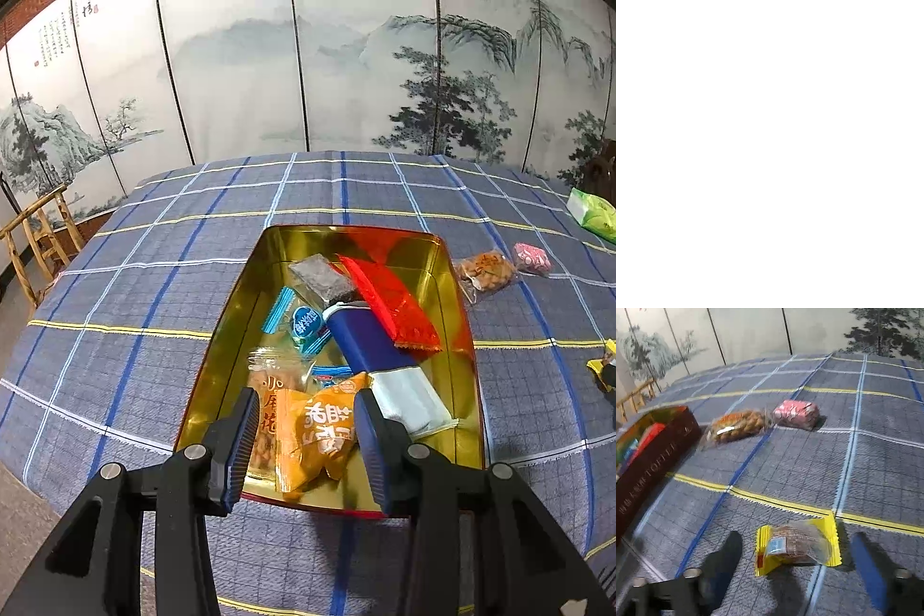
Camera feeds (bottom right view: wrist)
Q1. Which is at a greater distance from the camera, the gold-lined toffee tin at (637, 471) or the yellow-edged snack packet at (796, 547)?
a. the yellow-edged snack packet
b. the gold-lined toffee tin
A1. b

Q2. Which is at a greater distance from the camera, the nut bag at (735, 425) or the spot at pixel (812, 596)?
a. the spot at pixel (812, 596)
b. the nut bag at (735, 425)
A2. b

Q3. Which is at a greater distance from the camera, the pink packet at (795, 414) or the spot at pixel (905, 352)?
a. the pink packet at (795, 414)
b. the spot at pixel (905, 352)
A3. b

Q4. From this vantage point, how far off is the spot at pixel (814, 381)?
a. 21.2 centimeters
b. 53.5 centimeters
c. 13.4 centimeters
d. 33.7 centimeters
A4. d

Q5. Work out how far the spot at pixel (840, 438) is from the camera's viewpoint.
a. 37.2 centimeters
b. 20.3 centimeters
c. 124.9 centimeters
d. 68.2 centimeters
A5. b

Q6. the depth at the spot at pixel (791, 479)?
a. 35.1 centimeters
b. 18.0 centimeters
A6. b

